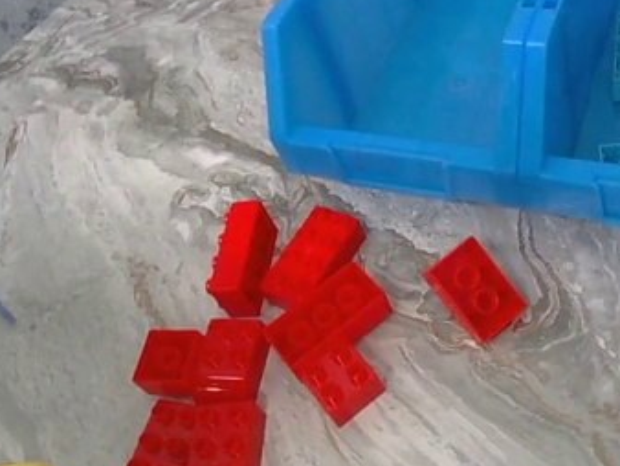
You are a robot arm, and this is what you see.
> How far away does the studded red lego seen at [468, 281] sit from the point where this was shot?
Around 380 millimetres.
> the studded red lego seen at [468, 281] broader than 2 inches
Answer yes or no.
no
